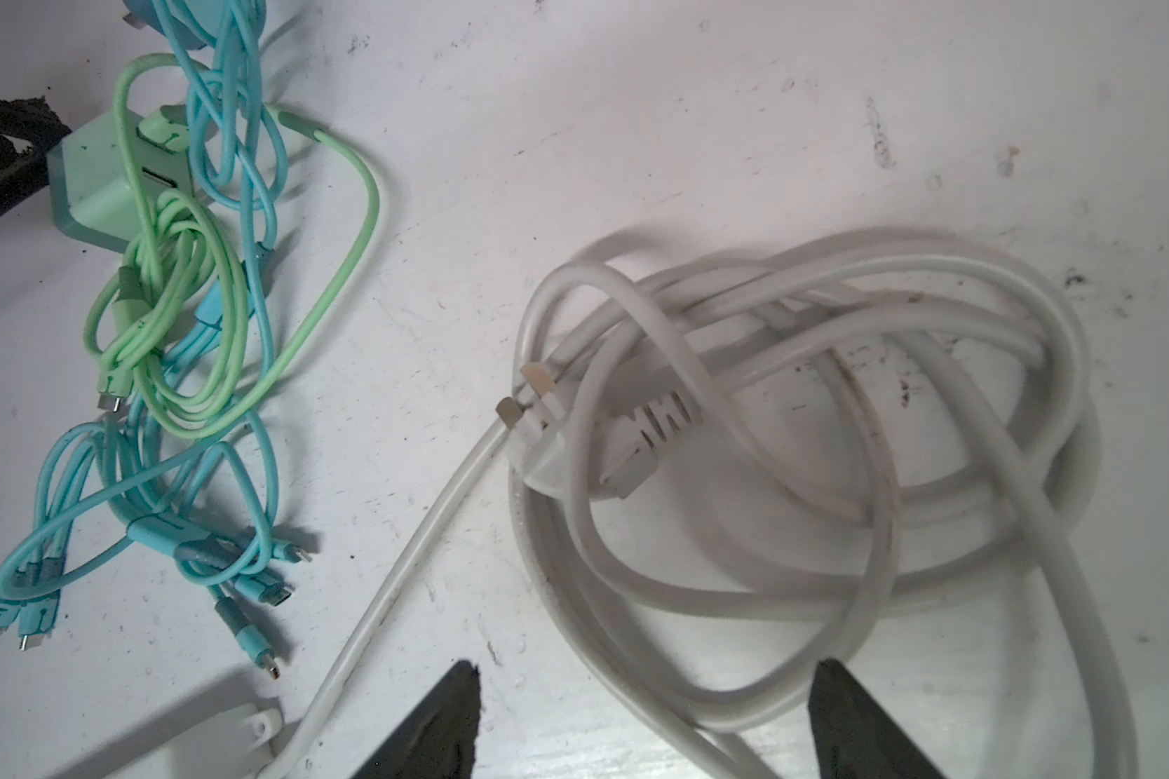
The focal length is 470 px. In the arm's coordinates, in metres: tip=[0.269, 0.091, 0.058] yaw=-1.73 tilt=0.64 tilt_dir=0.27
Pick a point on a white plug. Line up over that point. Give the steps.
White plug: pixel (630, 442)
Spot straight below the gripper: (686, 620)
Offset right in the picture ≈ -0.013 m
Offset up in the picture ≈ 0.047 m
Picture right, in the arm's axes = (cos(yaw), sin(yaw)) = (cos(-1.73), sin(-1.73)) = (-0.159, -0.987)
Picture up, in the arm's axes = (-sin(yaw), cos(yaw)) = (0.987, -0.159)
Move = offset right × picture right + offset up × picture up = -0.013 × (-0.159, -0.987) + 0.047 × (0.987, -0.159) = (0.048, 0.005) m
New position = tip + move = (0.269, 0.091) + (0.048, 0.005) = (0.317, 0.096) m
Length of the move = √(0.048² + 0.005²) = 0.048 m
Already lined up (within 0.02 m)? 0.048 ≥ 0.02, so no
